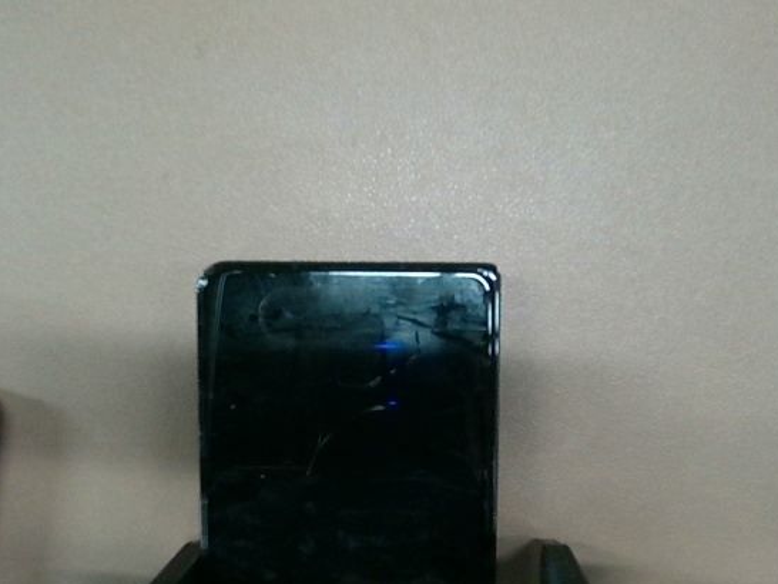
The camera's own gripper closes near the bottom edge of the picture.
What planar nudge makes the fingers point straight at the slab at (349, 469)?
4 millimeters to the left; 39 millimeters up
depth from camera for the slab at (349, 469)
122 millimeters
